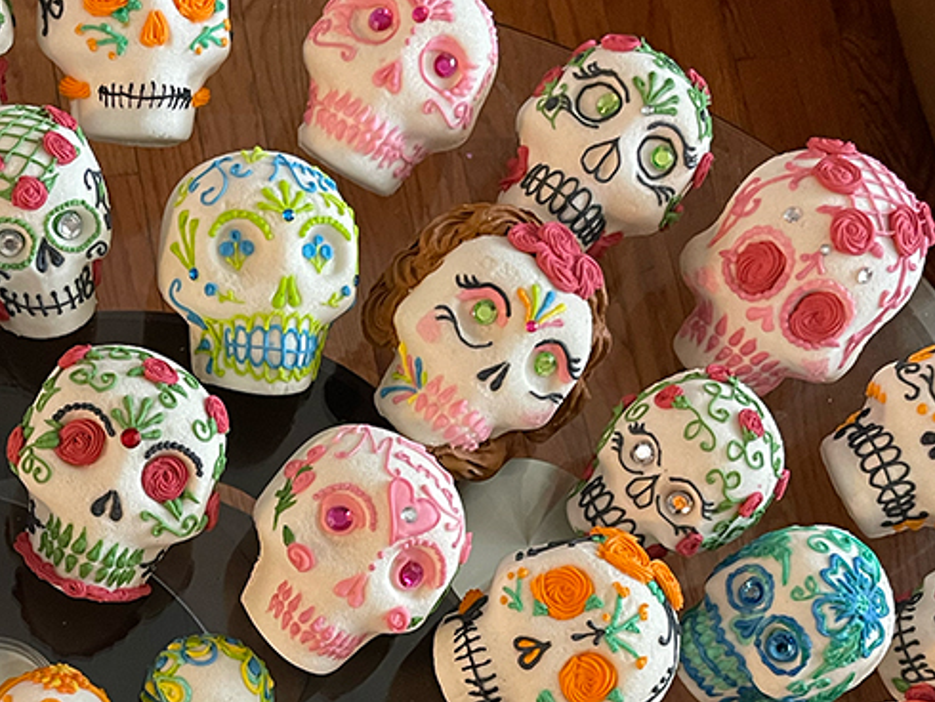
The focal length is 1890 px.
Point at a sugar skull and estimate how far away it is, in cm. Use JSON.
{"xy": [487, 334], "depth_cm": 78.8}
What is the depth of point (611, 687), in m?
0.75
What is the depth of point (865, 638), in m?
0.79
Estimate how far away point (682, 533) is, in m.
0.81
